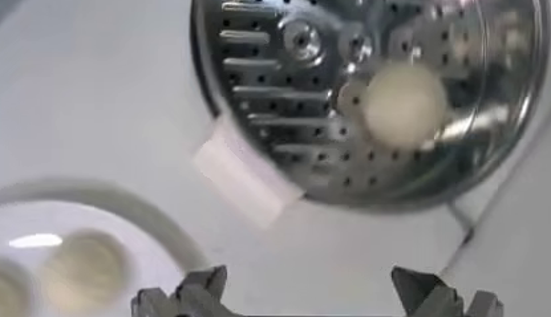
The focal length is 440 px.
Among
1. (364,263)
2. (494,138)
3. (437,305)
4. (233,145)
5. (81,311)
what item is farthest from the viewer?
(364,263)

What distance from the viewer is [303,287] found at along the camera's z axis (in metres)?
0.536

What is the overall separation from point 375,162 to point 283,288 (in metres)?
0.218

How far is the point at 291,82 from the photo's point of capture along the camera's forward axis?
1.271ft

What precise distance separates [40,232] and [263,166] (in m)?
0.280

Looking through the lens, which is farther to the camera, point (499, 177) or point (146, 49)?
point (499, 177)

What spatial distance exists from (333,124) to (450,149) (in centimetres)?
11.4

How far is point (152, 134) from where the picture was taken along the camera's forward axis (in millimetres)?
499

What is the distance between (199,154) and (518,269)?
1.706 feet

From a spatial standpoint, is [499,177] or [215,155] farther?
[499,177]

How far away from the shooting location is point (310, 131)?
1.281ft

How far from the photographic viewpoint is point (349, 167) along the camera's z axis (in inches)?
15.62

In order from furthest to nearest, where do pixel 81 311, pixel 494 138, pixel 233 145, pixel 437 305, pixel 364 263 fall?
pixel 364 263
pixel 81 311
pixel 494 138
pixel 233 145
pixel 437 305

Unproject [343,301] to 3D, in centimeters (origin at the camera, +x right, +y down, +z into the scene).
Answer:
(8.7, 18.3, 54.7)

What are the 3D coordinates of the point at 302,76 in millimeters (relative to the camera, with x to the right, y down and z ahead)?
(24, -73, 390)

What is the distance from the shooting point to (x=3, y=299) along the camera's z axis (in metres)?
0.432

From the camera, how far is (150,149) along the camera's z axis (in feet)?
1.634

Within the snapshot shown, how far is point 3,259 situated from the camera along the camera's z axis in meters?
0.453

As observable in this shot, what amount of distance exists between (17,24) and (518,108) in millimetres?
501

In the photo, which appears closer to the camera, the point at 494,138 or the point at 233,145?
the point at 233,145

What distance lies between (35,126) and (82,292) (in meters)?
0.185

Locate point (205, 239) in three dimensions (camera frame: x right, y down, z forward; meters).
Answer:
(-0.082, 0.095, 0.510)

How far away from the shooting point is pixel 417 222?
571 mm
